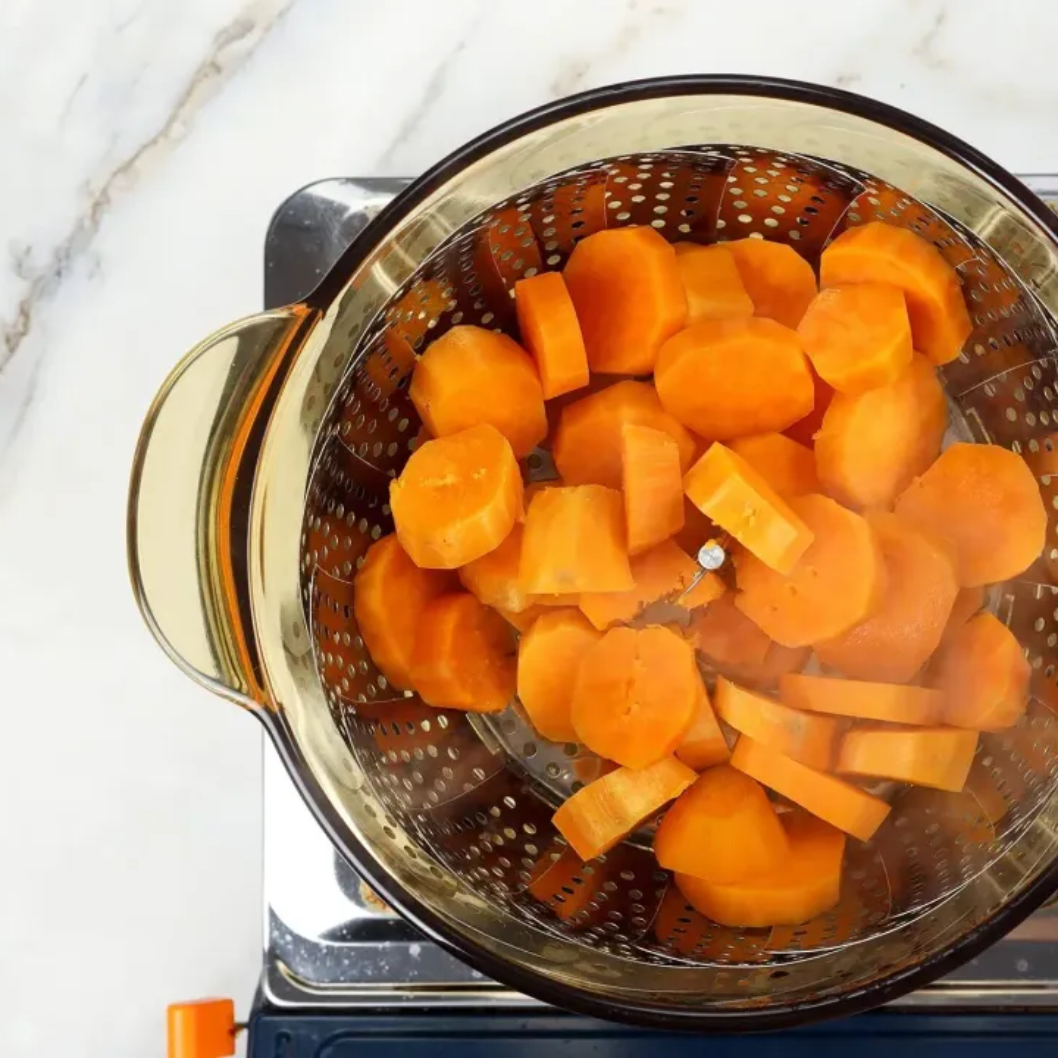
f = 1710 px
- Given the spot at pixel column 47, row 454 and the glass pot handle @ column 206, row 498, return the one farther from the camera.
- The spot at pixel column 47, row 454.
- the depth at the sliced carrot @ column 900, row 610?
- About 48.6cm.
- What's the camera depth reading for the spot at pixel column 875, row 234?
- About 47.7cm.
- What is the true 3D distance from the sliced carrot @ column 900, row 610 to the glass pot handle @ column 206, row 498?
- About 19.2cm.
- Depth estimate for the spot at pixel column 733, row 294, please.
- About 49.7cm.
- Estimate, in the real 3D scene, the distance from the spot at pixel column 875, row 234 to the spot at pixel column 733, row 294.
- About 4.6cm.
